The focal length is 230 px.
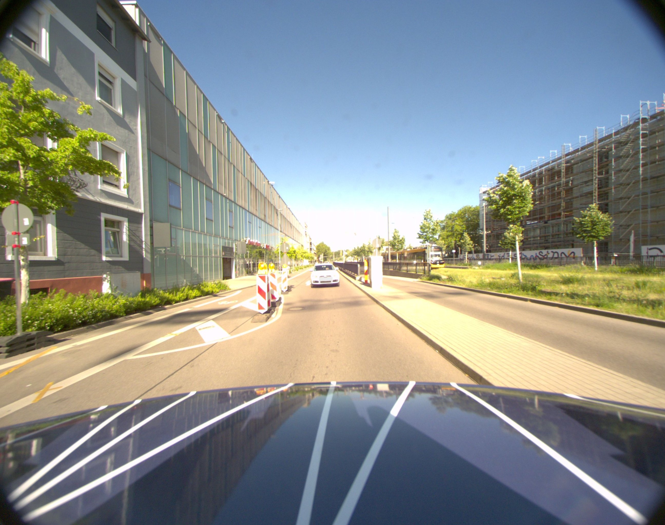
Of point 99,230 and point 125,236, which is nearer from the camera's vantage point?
point 99,230

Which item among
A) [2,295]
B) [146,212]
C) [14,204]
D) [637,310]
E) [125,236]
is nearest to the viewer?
[14,204]

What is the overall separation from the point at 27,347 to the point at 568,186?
206ft

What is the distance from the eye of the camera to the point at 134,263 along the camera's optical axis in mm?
13294

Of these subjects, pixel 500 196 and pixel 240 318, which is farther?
pixel 500 196

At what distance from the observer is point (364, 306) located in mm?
8798

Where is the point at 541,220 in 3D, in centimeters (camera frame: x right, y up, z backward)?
(5238, 1135, -5889)

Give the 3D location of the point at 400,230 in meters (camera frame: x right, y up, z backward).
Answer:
(8.92, 4.63, -31.48)

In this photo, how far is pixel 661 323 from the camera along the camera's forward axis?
5.23m

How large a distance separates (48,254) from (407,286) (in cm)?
1740

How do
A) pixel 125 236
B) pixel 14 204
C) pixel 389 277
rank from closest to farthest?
pixel 14 204, pixel 125 236, pixel 389 277

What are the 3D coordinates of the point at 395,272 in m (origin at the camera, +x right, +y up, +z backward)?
(7.34, -0.92, -27.56)

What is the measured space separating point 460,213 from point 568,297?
7556 centimetres

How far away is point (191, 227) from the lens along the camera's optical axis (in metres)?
19.1

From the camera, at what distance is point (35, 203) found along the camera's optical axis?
5886 millimetres

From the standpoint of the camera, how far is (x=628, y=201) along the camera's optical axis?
115 ft

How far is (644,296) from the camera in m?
7.92

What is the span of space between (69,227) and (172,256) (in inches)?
272

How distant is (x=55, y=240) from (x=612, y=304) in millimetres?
19820

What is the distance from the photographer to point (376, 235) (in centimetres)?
4151

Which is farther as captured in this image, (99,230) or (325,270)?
(325,270)

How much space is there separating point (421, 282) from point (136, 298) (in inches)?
645

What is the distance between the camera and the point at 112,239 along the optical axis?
1265 cm
